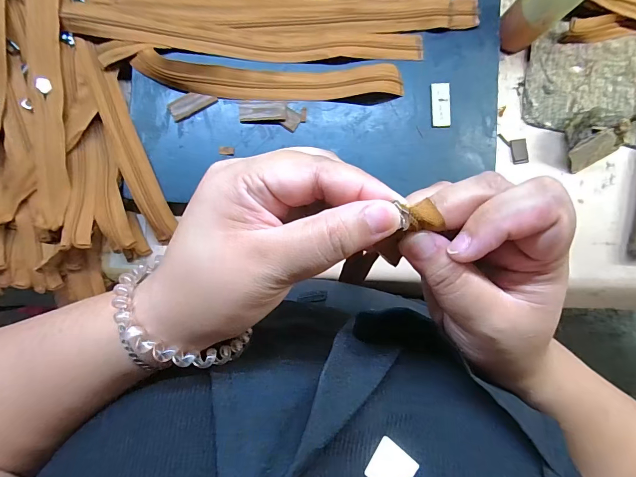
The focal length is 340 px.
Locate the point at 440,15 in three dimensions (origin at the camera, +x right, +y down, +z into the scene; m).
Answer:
(0.137, -0.250, 0.386)

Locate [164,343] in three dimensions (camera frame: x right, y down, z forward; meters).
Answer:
(-0.070, 0.048, 0.158)

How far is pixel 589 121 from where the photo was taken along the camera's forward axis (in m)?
0.384

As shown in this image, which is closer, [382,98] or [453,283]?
[453,283]

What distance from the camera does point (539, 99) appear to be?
0.423 metres

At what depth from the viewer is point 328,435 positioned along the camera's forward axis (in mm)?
154

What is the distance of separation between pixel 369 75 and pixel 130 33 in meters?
0.252

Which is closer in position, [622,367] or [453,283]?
[453,283]

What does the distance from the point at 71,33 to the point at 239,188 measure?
0.352m

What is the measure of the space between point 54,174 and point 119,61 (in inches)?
5.29

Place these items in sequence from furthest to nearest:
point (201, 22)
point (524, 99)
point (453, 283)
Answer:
point (524, 99) → point (201, 22) → point (453, 283)

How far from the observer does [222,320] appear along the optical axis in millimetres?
150

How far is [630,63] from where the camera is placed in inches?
17.18

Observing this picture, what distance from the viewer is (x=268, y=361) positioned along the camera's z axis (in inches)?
7.33

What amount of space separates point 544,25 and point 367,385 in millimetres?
420

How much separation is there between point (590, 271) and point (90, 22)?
0.635 metres

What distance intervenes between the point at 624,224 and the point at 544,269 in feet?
1.285

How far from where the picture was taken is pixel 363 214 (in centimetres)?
14.1

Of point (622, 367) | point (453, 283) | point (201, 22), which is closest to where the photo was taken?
point (453, 283)

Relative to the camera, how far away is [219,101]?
1.209 ft

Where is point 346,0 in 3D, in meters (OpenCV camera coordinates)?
(0.031, -0.262, 0.378)

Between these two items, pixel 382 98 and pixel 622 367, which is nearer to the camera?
pixel 382 98

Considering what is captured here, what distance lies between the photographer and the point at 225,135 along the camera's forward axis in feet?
1.198
